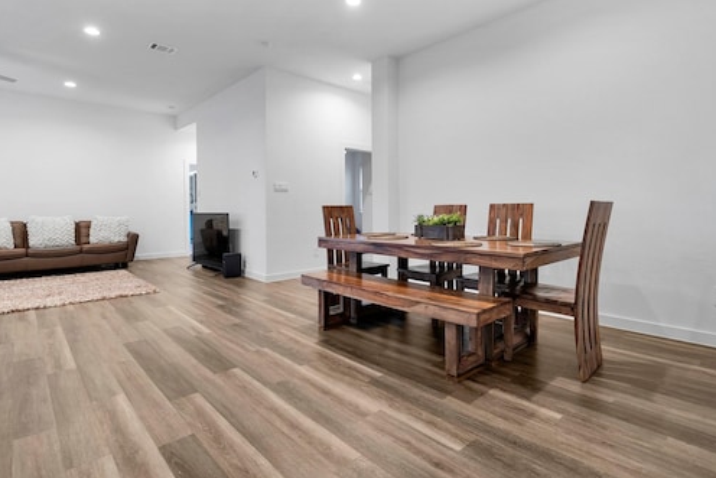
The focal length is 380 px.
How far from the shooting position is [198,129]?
6988mm

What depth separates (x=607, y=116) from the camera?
2853mm

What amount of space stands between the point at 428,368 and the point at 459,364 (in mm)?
209

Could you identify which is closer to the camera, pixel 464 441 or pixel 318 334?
pixel 464 441

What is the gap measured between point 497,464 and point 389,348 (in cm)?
126

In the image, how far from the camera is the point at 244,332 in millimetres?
3086

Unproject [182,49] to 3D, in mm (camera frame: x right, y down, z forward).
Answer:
(-2030, -2227, 4518)

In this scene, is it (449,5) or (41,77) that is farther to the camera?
(41,77)

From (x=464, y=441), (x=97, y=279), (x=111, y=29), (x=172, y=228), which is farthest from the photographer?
(x=172, y=228)

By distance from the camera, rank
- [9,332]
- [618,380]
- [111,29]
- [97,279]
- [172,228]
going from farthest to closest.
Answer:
[172,228], [97,279], [111,29], [9,332], [618,380]

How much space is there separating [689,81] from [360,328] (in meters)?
3.02

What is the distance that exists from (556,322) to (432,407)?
1.82m

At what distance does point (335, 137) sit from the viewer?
5.72 m

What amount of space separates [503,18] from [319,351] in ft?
11.2

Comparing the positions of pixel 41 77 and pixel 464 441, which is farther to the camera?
pixel 41 77

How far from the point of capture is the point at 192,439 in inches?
67.5

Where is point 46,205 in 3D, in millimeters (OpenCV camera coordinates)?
(-5147, -588, 6828)

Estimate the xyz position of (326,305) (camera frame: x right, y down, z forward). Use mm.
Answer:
(-226, 511, 3088)

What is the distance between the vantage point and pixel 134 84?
5911mm

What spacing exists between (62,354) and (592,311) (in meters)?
3.40

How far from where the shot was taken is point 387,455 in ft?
5.05

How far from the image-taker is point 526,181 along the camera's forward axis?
11.2 ft

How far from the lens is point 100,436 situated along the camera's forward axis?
1.77m
